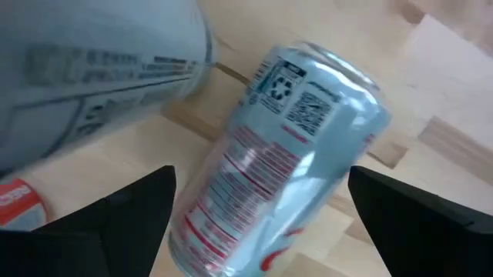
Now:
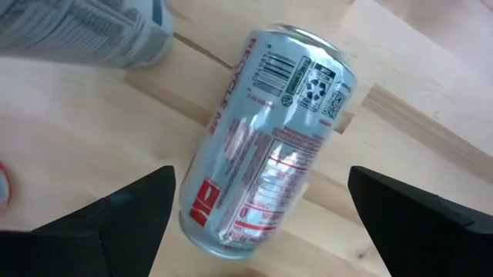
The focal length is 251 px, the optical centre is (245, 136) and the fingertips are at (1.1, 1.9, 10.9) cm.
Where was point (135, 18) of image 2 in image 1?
[191, 72]
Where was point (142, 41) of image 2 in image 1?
[194, 84]
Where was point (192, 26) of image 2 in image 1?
[232, 53]
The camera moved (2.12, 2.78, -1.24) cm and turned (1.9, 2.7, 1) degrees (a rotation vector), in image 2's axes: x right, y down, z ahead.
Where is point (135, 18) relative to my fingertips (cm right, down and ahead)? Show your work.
Same point in image 1: (191, 72)
Lens distortion: small
Corrected for the turn = (191, 72) rotated by (-1.9, -2.7, -1) degrees = (178, 81)
Parallax in y = 81 − 18 = 63 px
Pixels from centre = 81 − 136 = -55 px
Depth = (focal length × move down − pixels from centre × move ahead) ÷ parallax = (251 × 2.78 − (-55) × (-1.24)) ÷ 63 = (697.78 − 68.2) ÷ 63 = 629.58 ÷ 63 = 10.0 cm
Right of the camera = (x − centre x) × depth ÷ focal length = (135 − 245) × 10.0 ÷ 251 = -4.4 cm
Down from the camera = (y − centre y) × depth ÷ focal length = (18 − 136) × 10.0 ÷ 251 = -4.7 cm
Offset = (right, down, depth) − fingertips = (-4.4, -4.7, 10.0) − (1.1, 1.9, 10.9) = (-5.5, -6.6, -0.9) cm
Between the fingers? no
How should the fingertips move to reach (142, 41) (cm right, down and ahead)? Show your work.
Same point in image 1: (194, 84)
Lens distortion: small
Corrected for the turn = (194, 84) rotated by (-1.9, -2.7, -1) degrees = (181, 93)
Parallax in y = 93 − 41 = 52 px
Pixels from centre = 93 − 136 = -43 px
Depth = (focal length × move down − pixels from centre × move ahead) ÷ parallax = (251 × 2.78 − (-43) × (-1.24)) ÷ 52 = (697.78 − 53.32) ÷ 52 = 644.46 ÷ 52 = 12.4 cm
Right of the camera ≈ -5.2 cm
Down from the camera ≈ -4.8 cm
Offset = (right, down, depth) − fingertips = (-5.2, -4.8, 12.4) − (1.1, 1.9, 10.9) = (-6.3, -6.7, 1.5) cm
Between the fingers? no
